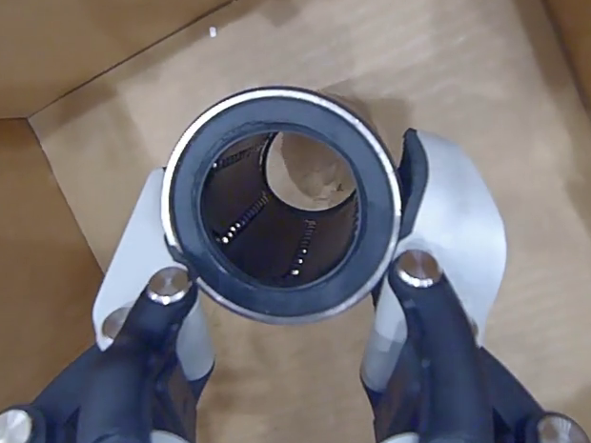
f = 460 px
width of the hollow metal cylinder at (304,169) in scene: 5.1 cm
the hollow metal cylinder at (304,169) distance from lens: 18.5 cm
